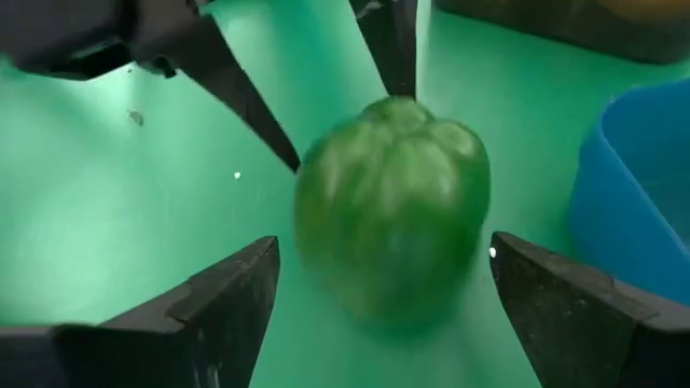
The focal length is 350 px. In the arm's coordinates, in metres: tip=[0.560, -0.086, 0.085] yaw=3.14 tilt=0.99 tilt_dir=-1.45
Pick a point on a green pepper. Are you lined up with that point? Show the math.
Green pepper: at (391, 194)
Going straight down, the gripper lands at: (384, 273)
Gap right in the picture ≈ 0.006 m
Gap up in the picture ≈ 0.019 m
Picture right, in the arm's axes = (cos(yaw), sin(yaw)) = (cos(3.14), sin(3.14)) = (-1.000, 0.002)
Picture up, in the arm's axes = (-sin(yaw), cos(yaw)) = (-0.002, -1.000)
Move = gap right × picture right + gap up × picture up = 0.006 × (-1.000, 0.002) + 0.019 × (-0.002, -1.000) = (-0.006, -0.019) m
Goal = tip + move = (0.560, -0.086) + (-0.006, -0.019) = (0.554, -0.105) m
Distance to move = √((-0.006)² + (-0.019)²) = 0.01992 m
Lined up (within 0.02 m)? 0.01992 < 0.02, so yes
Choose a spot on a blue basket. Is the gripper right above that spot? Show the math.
Blue basket: at (629, 217)
Going straight down, the gripper lands at: (384, 273)
Gap right in the picture ≈ 0.087 m
Gap up in the picture ≈ 0.016 m
Picture right, in the arm's axes = (cos(yaw), sin(yaw)) = (cos(3.14), sin(3.14)) = (-1.000, 0.002)
Picture up, in the arm's axes = (-sin(yaw), cos(yaw)) = (-0.002, -1.000)
Move = gap right × picture right + gap up × picture up = 0.087 × (-1.000, 0.002) + 0.016 × (-0.002, -1.000) = (-0.087, -0.016) m
Goal = tip + move = (0.560, -0.086) + (-0.087, -0.016) = (0.473, -0.102) m
Distance to move = √((-0.087)² + (-0.016)²) = 0.088 m
Lined up (within 0.02 m)? 0.088 ≥ 0.02, so no
